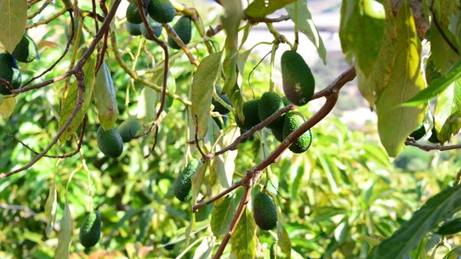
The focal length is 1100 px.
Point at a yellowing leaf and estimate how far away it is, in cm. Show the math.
Pixel: (401, 88)
Opposite edges: (393, 154), (408, 7)
Apparent size = √((408 - 393)² + (154 - 7)²) = 148 px
Physical size ≈ 23.1 cm
Distance from the camera = focal length × physical size / apparent size = 1100 × 23.1 / 148 = 171.7 cm
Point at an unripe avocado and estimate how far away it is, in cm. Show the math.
Pixel: (297, 78)
Opposite edges: (289, 50), (304, 104)
Apparent size = √((304 - 289)² + (104 - 50)²) = 56 px
Physical size ≈ 9.9 cm
Distance from the camera = focal length × physical size / apparent size = 1100 × 9.9 / 56 = 194.5 cm
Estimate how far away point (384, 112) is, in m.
1.70
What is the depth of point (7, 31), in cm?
240.0
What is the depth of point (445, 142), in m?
2.34
